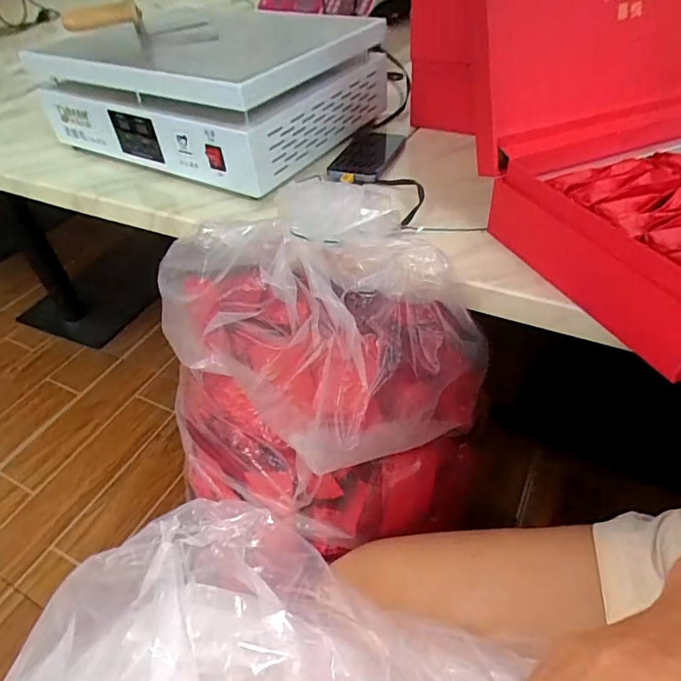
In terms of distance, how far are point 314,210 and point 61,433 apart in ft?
4.06

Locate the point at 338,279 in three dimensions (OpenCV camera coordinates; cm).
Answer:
(-0.1, -5.5, 43.5)

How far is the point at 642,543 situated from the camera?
15.96 inches

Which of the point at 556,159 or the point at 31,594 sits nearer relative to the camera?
the point at 556,159

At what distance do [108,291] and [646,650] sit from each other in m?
1.59

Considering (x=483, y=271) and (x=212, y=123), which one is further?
(x=212, y=123)

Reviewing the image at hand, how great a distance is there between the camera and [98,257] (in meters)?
1.43

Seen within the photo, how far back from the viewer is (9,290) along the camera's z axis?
1.74 meters

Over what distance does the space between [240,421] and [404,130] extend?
56.5 centimetres

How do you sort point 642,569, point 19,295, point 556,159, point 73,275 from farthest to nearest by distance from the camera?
point 19,295
point 73,275
point 556,159
point 642,569

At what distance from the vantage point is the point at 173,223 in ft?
2.00

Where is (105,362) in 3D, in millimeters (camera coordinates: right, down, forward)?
(-727, 69, 1511)

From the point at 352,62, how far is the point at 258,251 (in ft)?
1.25

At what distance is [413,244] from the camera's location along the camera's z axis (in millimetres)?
415

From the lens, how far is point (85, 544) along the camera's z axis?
3.504 ft

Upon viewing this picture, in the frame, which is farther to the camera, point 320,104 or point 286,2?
point 286,2

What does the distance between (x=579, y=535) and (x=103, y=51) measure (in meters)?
0.87

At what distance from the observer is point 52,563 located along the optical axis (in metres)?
1.05

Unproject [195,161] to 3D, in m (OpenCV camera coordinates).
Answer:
(-0.183, -0.226, 0.615)

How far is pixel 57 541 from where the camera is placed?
1091 millimetres

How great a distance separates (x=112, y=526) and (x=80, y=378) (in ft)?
1.72

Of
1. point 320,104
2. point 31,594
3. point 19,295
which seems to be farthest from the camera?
point 19,295

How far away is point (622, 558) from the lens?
400 millimetres
